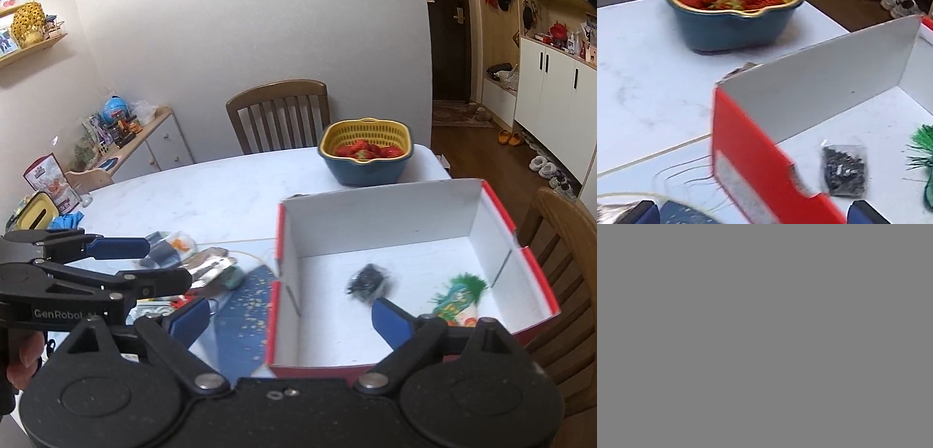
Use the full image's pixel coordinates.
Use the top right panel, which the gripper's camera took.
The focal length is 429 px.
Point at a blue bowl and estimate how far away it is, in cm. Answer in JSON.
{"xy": [731, 29], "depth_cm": 50.5}
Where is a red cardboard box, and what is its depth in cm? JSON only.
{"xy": [788, 200], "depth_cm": 30.2}
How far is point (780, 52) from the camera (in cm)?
57.0
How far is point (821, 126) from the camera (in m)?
0.468
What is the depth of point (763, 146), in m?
0.301
